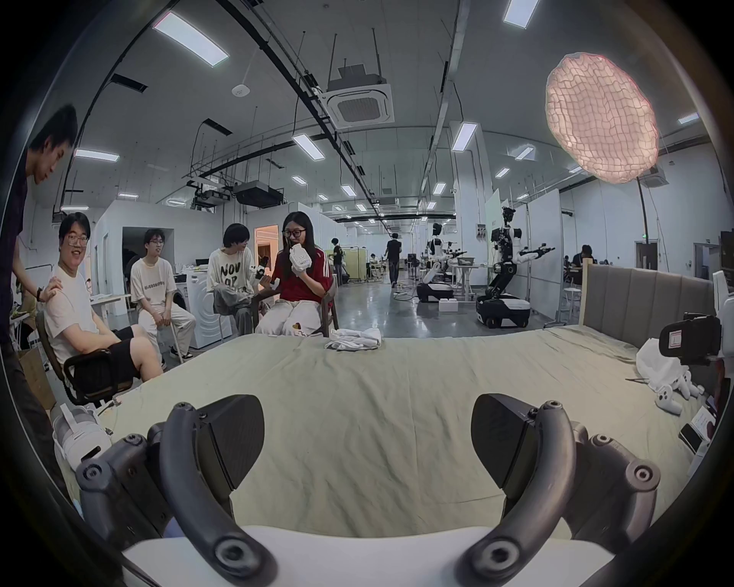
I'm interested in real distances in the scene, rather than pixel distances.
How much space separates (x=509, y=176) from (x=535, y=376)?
8290 millimetres

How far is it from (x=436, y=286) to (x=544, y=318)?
2.051 m

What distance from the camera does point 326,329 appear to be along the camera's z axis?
135.3cm

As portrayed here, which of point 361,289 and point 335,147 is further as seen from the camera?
point 361,289

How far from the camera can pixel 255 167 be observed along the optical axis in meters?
5.942

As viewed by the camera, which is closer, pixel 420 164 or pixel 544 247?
pixel 544 247

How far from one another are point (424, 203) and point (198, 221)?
7955mm

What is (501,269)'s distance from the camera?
240.7 centimetres

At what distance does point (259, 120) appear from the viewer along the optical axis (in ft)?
13.003

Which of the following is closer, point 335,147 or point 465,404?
point 465,404

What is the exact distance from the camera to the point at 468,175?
5226mm

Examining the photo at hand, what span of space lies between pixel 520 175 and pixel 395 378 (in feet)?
28.764

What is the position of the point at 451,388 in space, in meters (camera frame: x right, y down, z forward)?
(0.239, 0.269, 0.549)

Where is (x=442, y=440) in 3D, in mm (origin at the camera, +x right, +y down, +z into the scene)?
(154, 300, 362)

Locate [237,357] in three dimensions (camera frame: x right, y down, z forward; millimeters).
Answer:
(-548, 269, 784)

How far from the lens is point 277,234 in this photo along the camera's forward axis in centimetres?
686.1

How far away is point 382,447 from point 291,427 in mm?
211

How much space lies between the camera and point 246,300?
1.521m

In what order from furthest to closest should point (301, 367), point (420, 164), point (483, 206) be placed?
point (420, 164) → point (483, 206) → point (301, 367)

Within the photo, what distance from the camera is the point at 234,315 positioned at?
1.528 meters

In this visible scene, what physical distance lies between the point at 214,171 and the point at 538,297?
7941 mm

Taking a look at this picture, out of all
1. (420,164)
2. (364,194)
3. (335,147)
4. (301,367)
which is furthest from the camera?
(364,194)

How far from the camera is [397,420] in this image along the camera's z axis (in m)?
0.443
